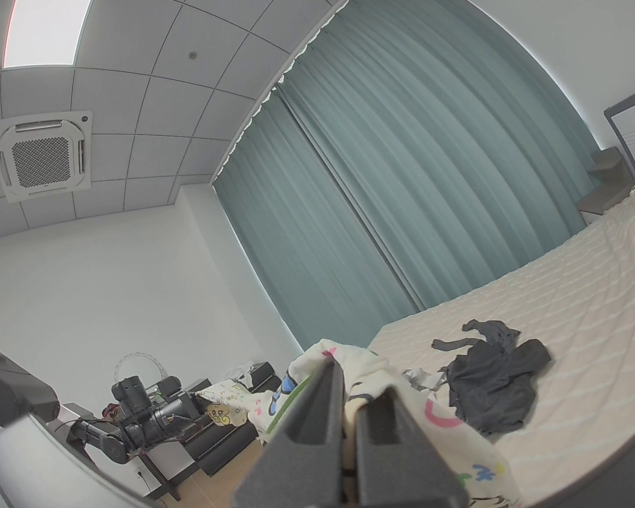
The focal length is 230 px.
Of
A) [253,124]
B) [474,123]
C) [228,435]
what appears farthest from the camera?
[253,124]

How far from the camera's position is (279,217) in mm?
2372

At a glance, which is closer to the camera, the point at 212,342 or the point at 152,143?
the point at 152,143

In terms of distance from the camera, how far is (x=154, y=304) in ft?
7.320

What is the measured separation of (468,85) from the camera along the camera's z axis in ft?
3.538

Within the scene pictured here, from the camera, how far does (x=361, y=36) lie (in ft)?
4.473

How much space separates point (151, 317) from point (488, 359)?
281.5 cm

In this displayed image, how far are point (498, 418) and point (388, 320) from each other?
5.207 feet

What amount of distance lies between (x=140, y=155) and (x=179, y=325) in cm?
181.6

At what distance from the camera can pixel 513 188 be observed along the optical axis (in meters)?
1.108

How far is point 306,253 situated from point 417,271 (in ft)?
3.549

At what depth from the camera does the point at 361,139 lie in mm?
1638

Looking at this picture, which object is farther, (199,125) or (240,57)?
(199,125)

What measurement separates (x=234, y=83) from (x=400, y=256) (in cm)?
216.5

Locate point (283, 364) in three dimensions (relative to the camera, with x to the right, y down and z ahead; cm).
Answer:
(-39.7, 123.9, 245.7)

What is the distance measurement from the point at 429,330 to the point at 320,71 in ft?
7.222

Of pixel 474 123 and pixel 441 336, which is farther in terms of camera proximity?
pixel 474 123

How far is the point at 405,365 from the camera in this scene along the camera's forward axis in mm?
979

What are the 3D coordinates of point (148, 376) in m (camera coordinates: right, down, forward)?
(-1.686, 1.214, 1.846)

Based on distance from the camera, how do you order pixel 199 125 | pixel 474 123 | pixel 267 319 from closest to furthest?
pixel 474 123 < pixel 199 125 < pixel 267 319

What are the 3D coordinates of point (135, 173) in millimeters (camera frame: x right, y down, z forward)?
(-1987, -815, 2024)

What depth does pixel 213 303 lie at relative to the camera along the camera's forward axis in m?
2.672

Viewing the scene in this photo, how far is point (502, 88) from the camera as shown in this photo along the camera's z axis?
956 millimetres
